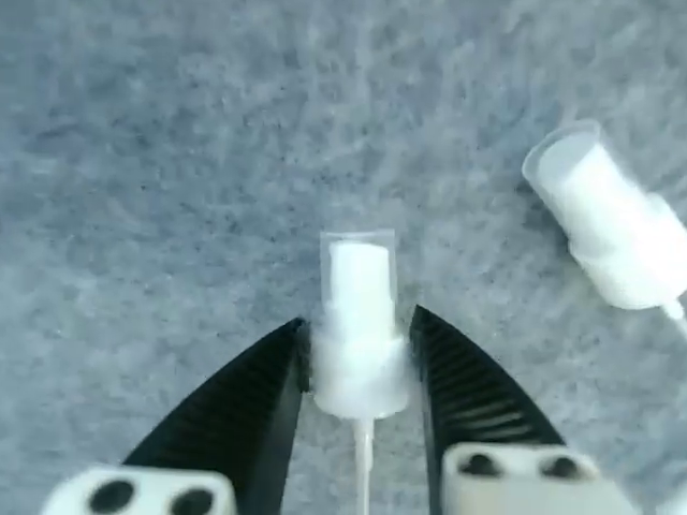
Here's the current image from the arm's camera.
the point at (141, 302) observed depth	13.0 centimetres
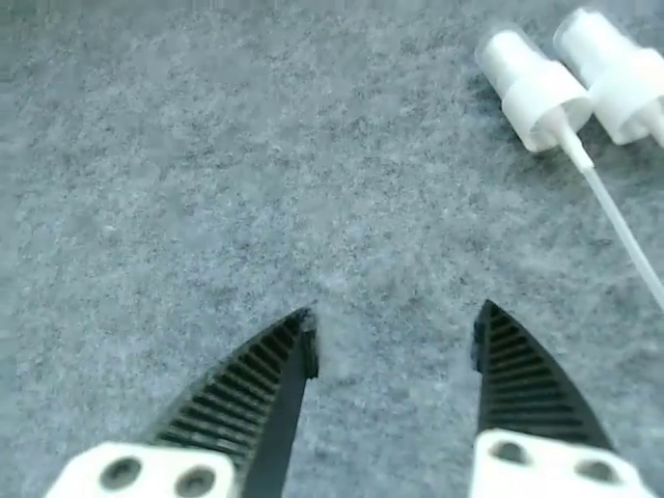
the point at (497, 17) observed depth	18.0 centimetres
